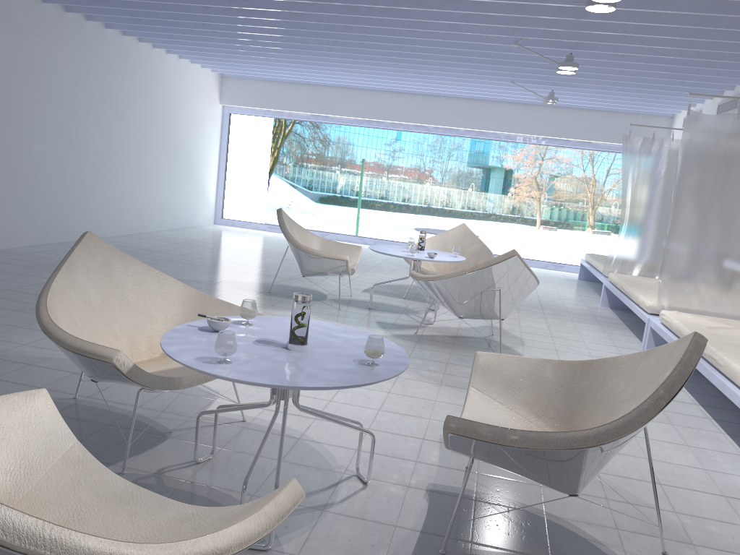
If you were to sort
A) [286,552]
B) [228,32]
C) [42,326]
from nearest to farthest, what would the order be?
1. [286,552]
2. [42,326]
3. [228,32]

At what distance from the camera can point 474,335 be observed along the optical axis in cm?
497

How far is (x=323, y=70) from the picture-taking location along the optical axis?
28.7ft

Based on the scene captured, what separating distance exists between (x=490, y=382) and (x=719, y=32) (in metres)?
4.00

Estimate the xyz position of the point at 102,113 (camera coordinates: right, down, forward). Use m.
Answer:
(-3.17, -1.94, 7.60)

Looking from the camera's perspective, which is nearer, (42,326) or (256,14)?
(42,326)

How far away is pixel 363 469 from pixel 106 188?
6.54 metres

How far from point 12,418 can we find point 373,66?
23.1ft

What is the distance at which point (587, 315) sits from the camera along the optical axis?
6.41 metres

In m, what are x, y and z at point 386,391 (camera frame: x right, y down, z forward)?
(0.09, 0.61, 3.44)

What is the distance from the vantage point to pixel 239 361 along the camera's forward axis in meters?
1.92

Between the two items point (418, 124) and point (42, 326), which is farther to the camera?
point (418, 124)

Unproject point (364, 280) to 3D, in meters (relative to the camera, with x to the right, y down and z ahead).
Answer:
(-0.06, 0.04, 6.95)

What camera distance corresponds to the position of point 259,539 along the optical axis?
1215 millimetres

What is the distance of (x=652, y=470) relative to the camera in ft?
6.93

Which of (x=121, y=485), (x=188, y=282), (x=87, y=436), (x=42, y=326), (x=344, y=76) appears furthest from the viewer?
(x=344, y=76)

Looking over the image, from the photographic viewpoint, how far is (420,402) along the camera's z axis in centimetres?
333

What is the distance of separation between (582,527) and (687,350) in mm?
743

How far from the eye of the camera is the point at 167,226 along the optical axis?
9.48 meters

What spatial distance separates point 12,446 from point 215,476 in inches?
34.1

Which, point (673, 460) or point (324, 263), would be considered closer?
point (673, 460)

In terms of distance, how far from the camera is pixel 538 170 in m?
11.4

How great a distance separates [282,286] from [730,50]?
433 cm
